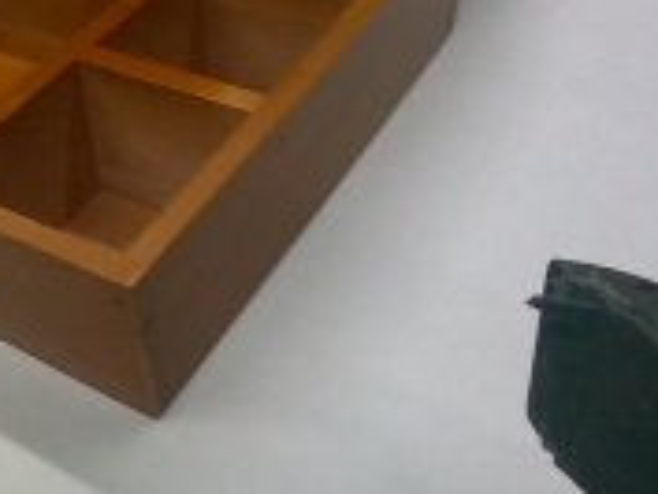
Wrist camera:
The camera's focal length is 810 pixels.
<question>Tell me the distance from the viewpoint to point (x=265, y=235). A rough figure will do.</question>
<answer>215 mm</answer>
<question>Where along the depth axis is point (x=615, y=224), counting from the camera? A rough figure will do.</question>
<answer>247 mm</answer>
<question>Point (x=488, y=484): more than 100 mm from the lens or not?</question>
<answer>yes</answer>
<question>how far point (x=533, y=273) from point (x=236, y=362)
A rough figure will do.</question>
<answer>85 mm</answer>
<question>From the camera, how far is point (x=236, y=362)? A rough figure will do.</question>
<answer>208 mm</answer>
